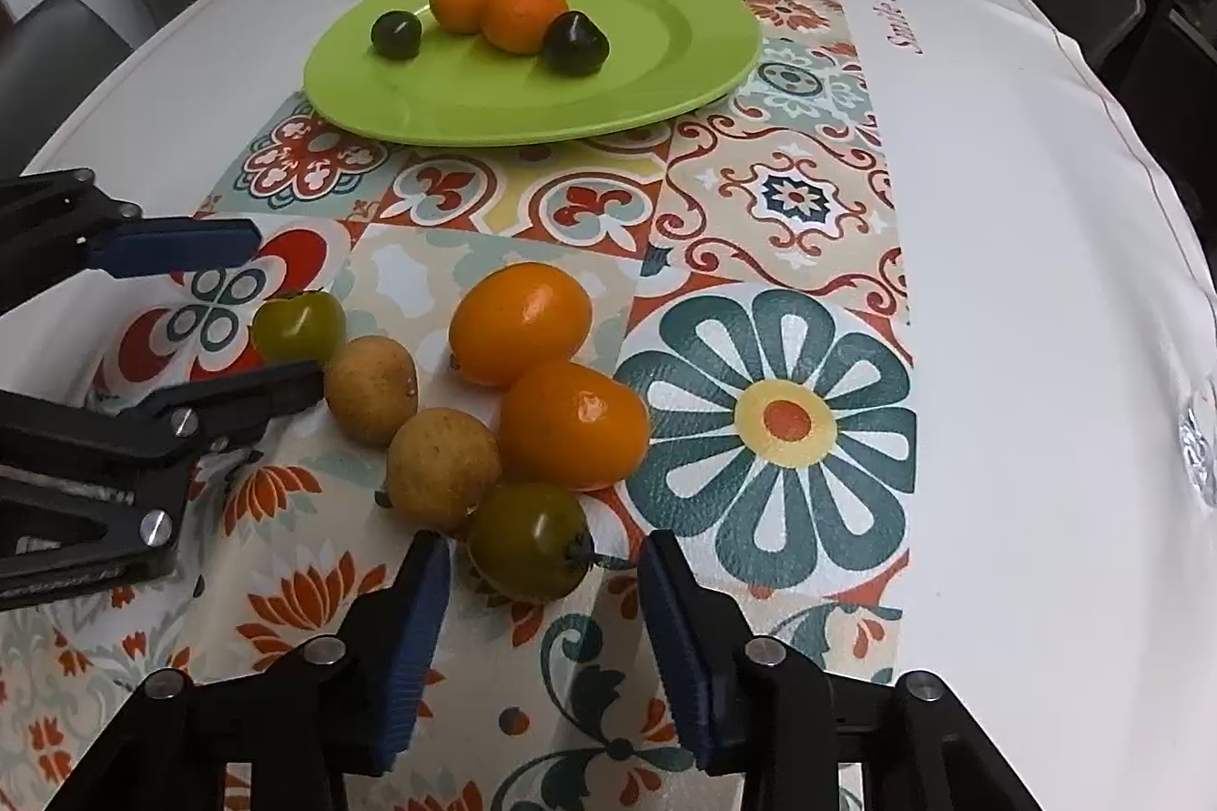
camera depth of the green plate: 21.9 cm
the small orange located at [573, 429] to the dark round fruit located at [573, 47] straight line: 16.9 cm
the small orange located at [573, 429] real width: 3.4 cm
